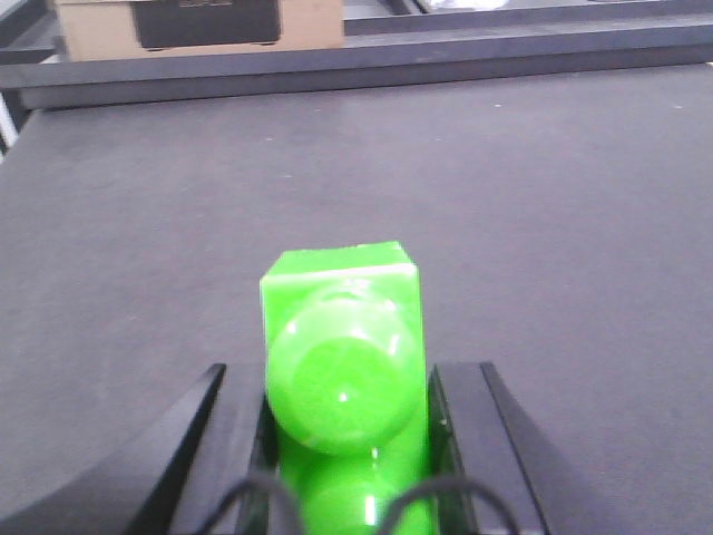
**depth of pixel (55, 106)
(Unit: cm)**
100.1 centimetres

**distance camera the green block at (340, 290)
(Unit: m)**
0.110 metres

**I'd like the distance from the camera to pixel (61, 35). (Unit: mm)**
1038 millimetres

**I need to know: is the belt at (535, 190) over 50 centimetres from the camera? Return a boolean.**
True

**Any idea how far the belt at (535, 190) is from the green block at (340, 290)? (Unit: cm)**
71.4 centimetres

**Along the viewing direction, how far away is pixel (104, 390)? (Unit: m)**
0.506 metres

